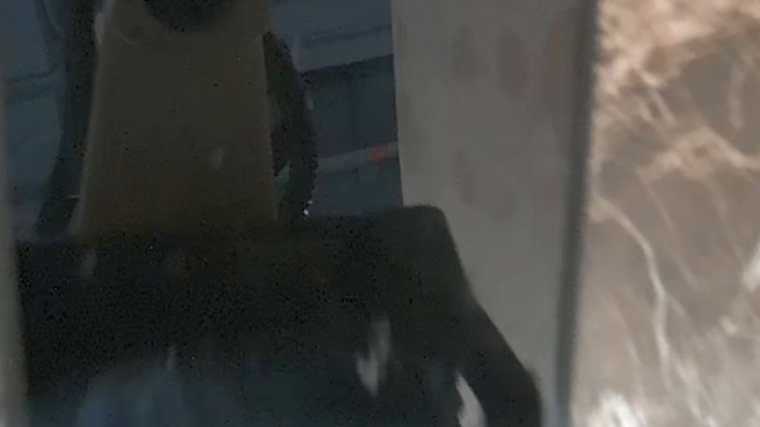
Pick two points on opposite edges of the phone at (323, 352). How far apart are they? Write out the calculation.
Real size: about 7.9 cm
Opposite edges: (8, 352), (568, 352)
Size in the image = 568 - 8 = 560 px
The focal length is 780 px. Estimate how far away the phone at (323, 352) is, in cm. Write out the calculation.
Distance from the camera = focal length * real size / size in the image = 780 * 7.9 / 560 = 11.0 cm
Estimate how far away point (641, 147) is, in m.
0.113
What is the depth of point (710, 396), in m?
0.123
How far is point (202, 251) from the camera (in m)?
0.104
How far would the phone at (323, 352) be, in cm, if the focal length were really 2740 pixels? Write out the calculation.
Distance from the camera = focal length * real size / size in the image = 2740 * 7.9 / 560 = 38.7 cm
